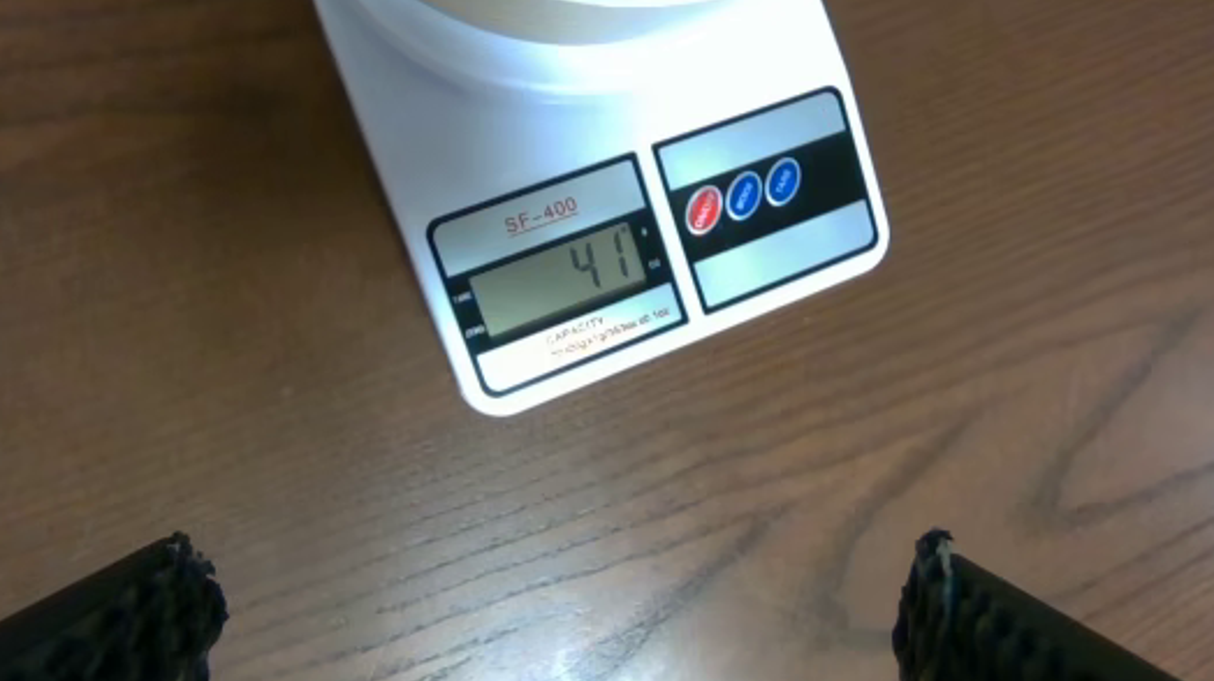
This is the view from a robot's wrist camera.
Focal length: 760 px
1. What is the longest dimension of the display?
2.0in.
